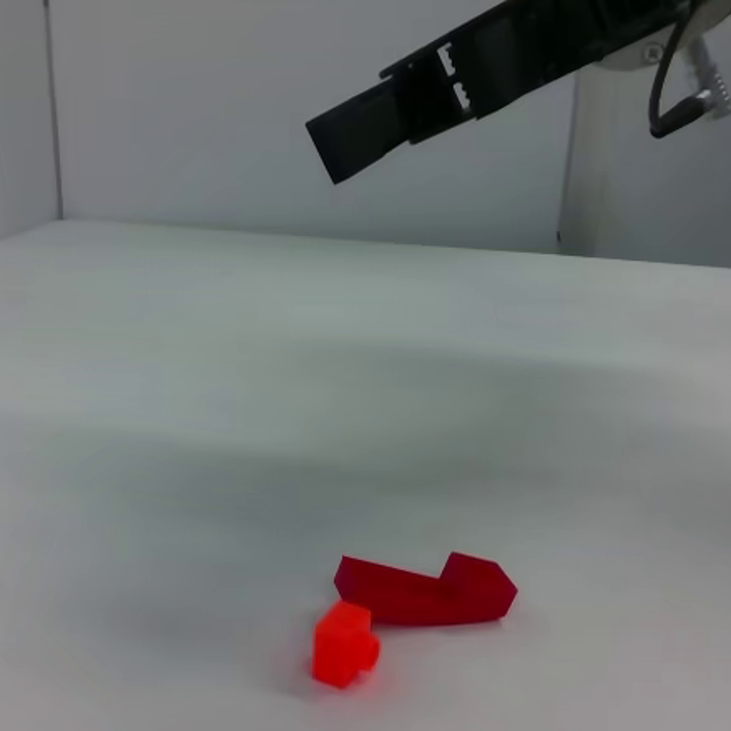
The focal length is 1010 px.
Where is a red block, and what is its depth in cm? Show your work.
Pixel: (344, 643)
Edges: (344, 687), (349, 604)
Size in the image = √((349 - 344)² + (687 - 604)²) = 83 px
Actual size ≈ 2.1 cm
Depth = focal length × actual size / size in the image = 1010 × 2.1 / 83 = 25.6 cm
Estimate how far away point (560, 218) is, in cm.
73.7
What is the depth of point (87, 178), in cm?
81.7
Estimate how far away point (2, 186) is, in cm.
75.2
